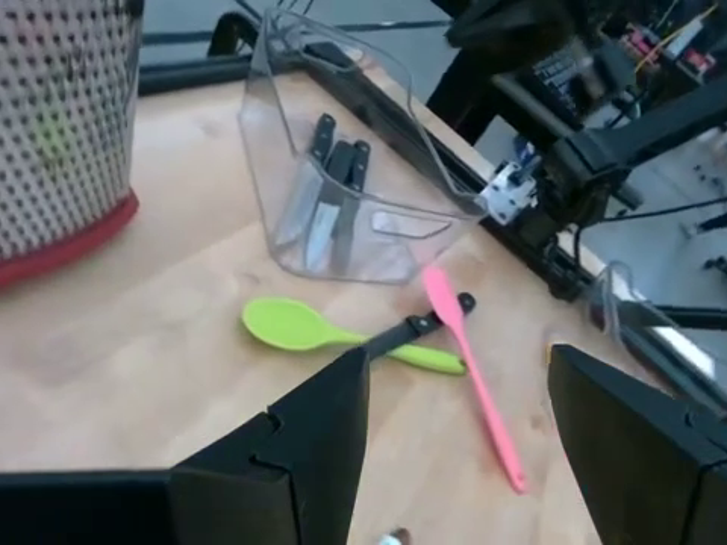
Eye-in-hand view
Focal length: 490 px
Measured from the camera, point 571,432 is 3 inches away.
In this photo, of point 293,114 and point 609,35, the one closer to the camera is point 609,35.
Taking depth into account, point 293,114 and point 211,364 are 13 inches apart.
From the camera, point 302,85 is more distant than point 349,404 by 21 inches.
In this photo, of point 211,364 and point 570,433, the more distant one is point 211,364.
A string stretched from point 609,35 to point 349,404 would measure 15 inches.
